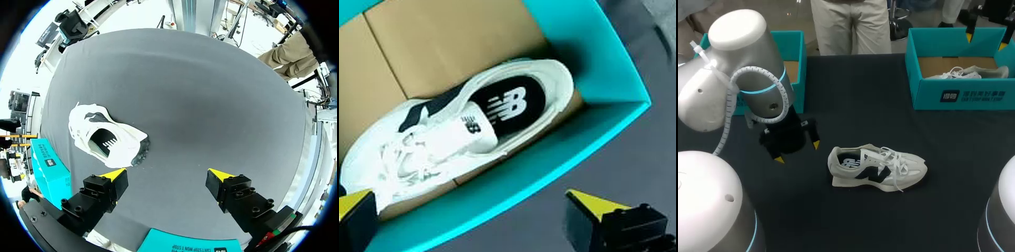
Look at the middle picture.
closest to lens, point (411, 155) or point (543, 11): point (411, 155)
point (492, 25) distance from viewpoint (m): 0.340
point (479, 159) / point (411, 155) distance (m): 0.068
